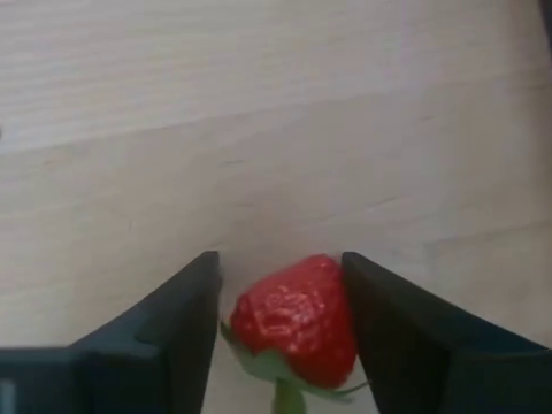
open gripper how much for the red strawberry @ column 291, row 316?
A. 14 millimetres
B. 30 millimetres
B. 30 millimetres
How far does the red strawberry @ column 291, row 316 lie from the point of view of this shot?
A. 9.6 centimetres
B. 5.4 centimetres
A. 9.6 centimetres
